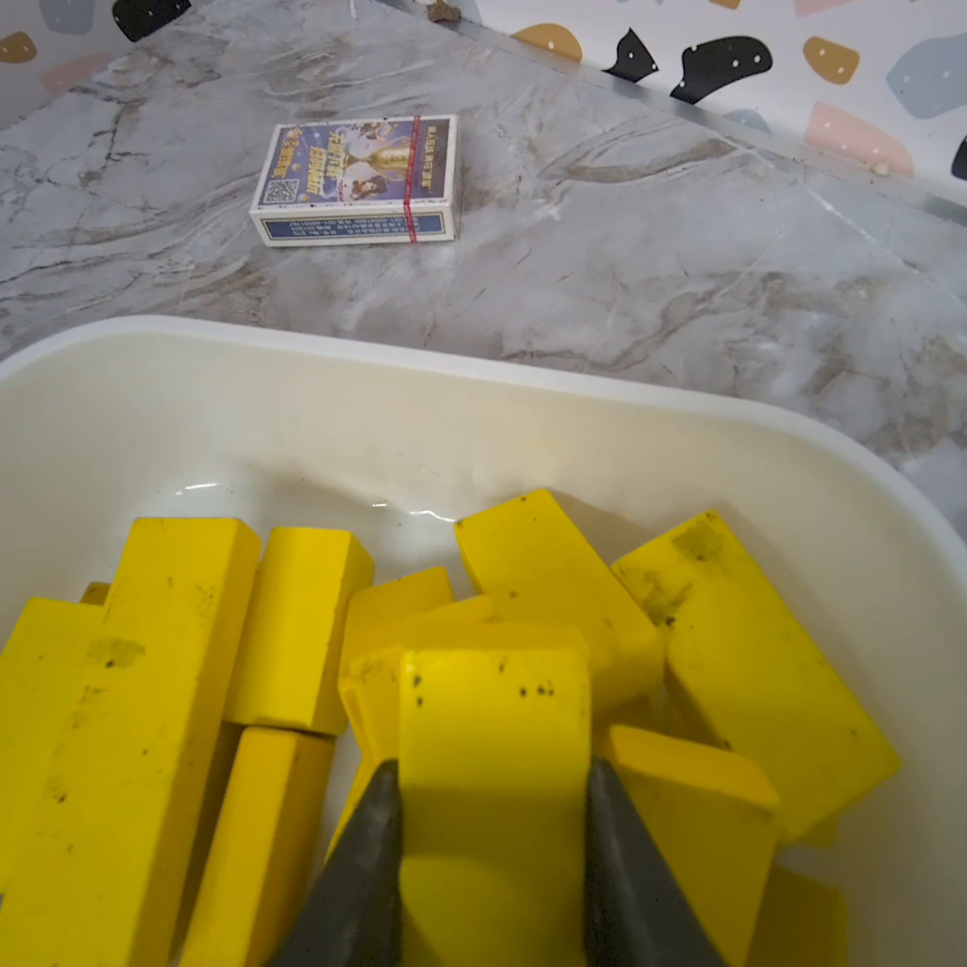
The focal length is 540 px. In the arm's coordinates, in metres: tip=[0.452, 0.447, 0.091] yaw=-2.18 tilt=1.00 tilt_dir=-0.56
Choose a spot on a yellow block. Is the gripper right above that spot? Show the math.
Yellow block: pixel (495, 703)
Spot straight below the gripper: (497, 790)
Gap right in the picture ≈ 0.001 m
Gap up in the picture ≈ 0.009 m
Picture right, in the arm's axes = (cos(yaw), sin(yaw)) = (cos(-2.18), sin(-2.18)) = (-0.572, -0.820)
Picture up, in the arm's axes = (-sin(yaw), cos(yaw)) = (0.820, -0.572)
Move = gap right × picture right + gap up × picture up = 0.001 × (-0.572, -0.820) + 0.009 × (0.820, -0.572) = (0.007, -0.006) m
Goal = tip + move = (0.452, 0.447) + (0.007, -0.006) = (0.459, 0.441) m
Length of the move = √(0.007² + (-0.006)²) = 0.009 m
Lined up (within 0.02 m)? 0.009 < 0.02, so yes
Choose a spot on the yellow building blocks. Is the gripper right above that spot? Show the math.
Yellow building blocks: pixel (153, 670)
Spot straight below the gripper: (497, 790)
Gap right in the picture ≈ -0.079 m
Gap up in the picture ≈ 0.022 m
Picture right, in the arm's axes = (cos(yaw), sin(yaw)) = (cos(-2.18), sin(-2.18)) = (-0.572, -0.820)
Picture up, in the arm's axes = (-sin(yaw), cos(yaw)) = (0.820, -0.572)
Move = gap right × picture right + gap up × picture up = -0.079 × (-0.572, -0.820) + 0.022 × (0.820, -0.572) = (0.063, 0.052) m
Goal = tip + move = (0.452, 0.447) + (0.063, 0.052) = (0.515, 0.499) m
Length of the move = √(0.063² + 0.052²) = 0.082 m
Lined up (within 0.02 m)? 0.082 ≥ 0.02, so no
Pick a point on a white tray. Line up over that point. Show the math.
White tray: pixel (400, 361)
Spot straight below the gripper: (497, 790)
Gap right in the picture ≈ -0.025 m
Gap up in the picture ≈ 0.088 m
Picture right, in the arm's axes = (cos(yaw), sin(yaw)) = (cos(-2.18), sin(-2.18)) = (-0.572, -0.820)
Picture up, in the arm's axes = (-sin(yaw), cos(yaw)) = (0.820, -0.572)
Move = gap right × picture right + gap up × picture up = -0.025 × (-0.572, -0.820) + 0.088 × (0.820, -0.572) = (0.086, -0.030) m
Goal = tip + move = (0.452, 0.447) + (0.086, -0.030) = (0.538, 0.417) m
Length of the move = √(0.086² + (-0.030)²) = 0.091 m
Already lined up (within 0.02 m)? 0.091 ≥ 0.02, so no
